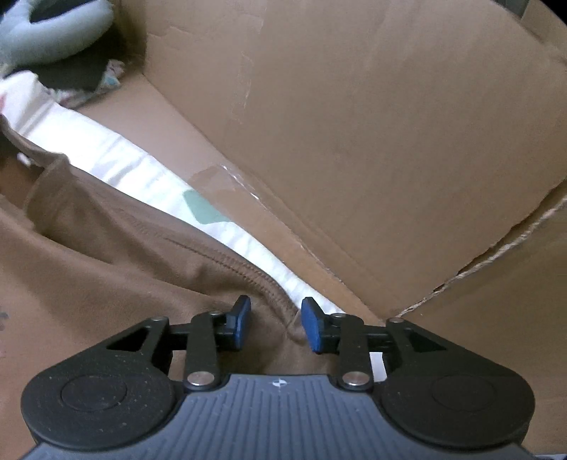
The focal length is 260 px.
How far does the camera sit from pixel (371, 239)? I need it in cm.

16.9 cm

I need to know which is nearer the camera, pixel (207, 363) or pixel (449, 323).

Pixel (207, 363)

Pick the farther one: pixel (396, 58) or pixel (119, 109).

Pixel (119, 109)

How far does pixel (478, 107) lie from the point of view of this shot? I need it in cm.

8.1 cm

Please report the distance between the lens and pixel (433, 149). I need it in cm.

11.0 cm

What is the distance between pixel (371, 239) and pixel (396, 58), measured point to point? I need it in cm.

11.5 cm

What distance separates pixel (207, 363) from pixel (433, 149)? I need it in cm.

13.3 cm

